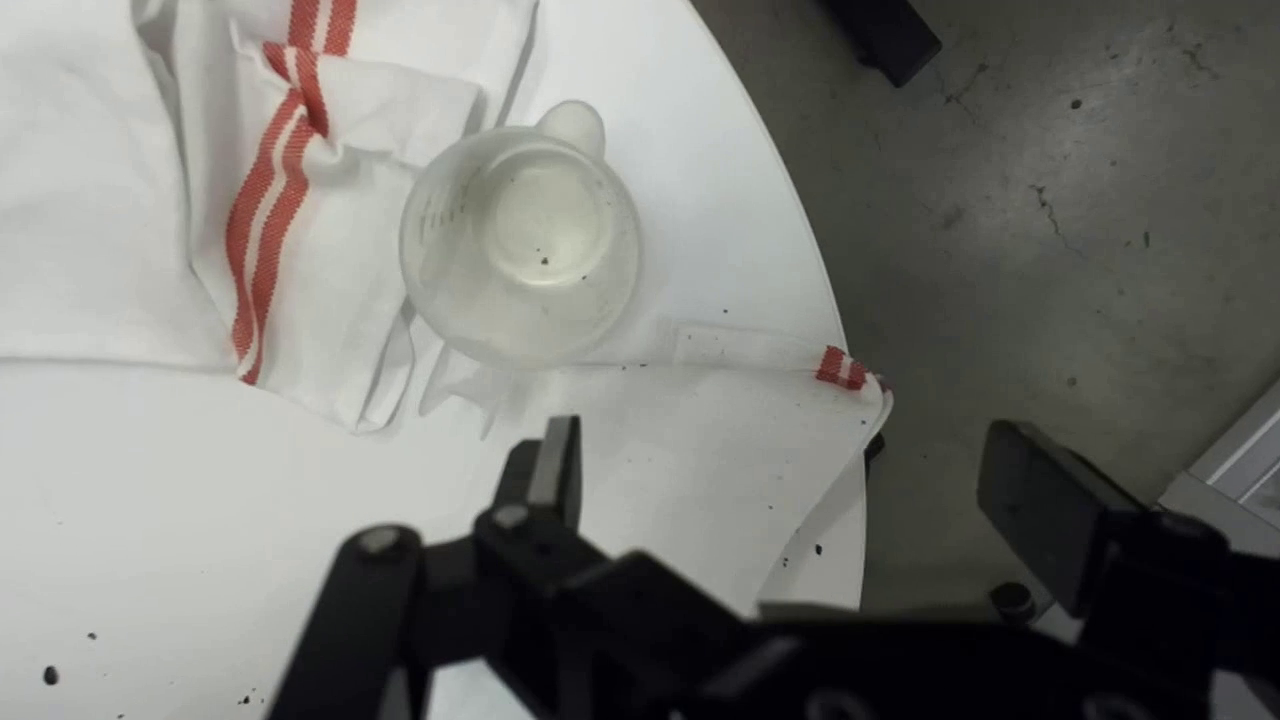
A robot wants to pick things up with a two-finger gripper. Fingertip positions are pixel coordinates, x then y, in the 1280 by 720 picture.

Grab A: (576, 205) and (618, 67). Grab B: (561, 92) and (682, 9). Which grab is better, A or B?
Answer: A

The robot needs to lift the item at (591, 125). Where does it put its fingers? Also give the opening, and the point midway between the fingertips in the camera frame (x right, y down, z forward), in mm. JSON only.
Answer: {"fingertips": [[567, 178], [638, 116]], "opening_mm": 36, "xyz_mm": [-14, -83, 284]}

